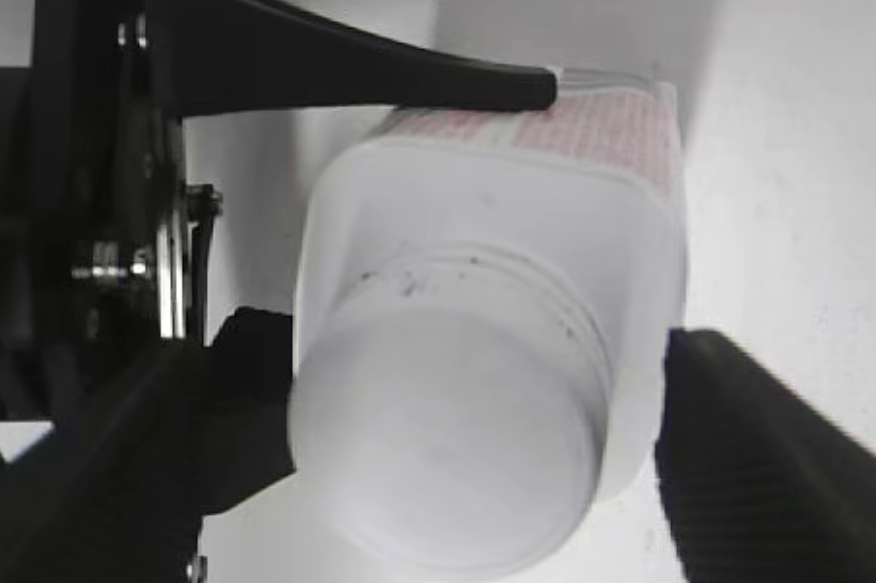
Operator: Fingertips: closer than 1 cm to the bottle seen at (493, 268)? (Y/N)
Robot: N
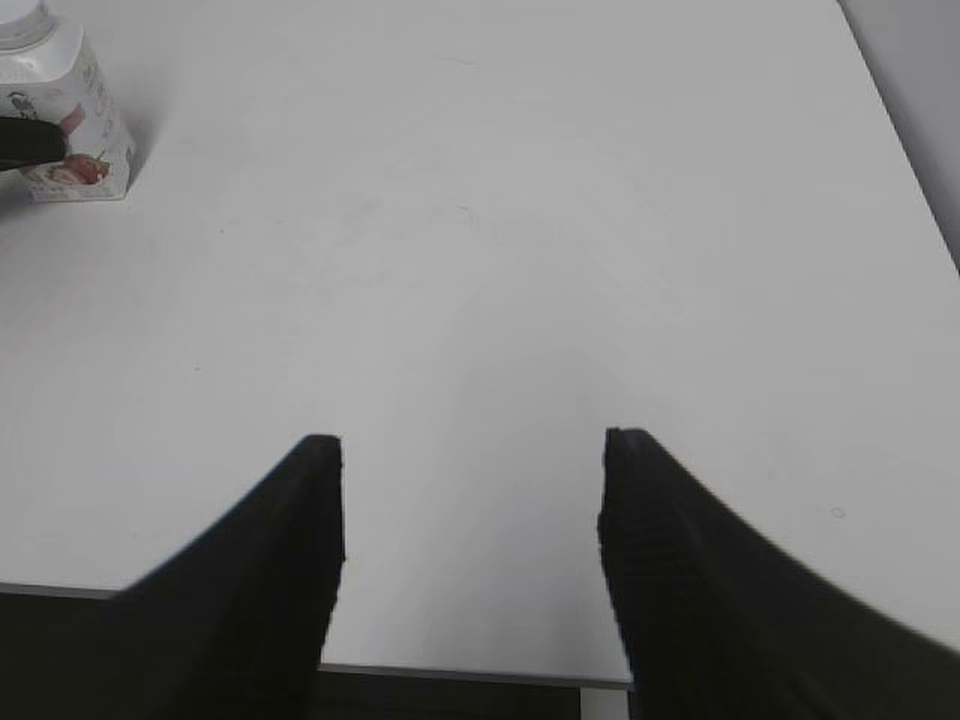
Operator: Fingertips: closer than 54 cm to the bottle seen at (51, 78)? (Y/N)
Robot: Y
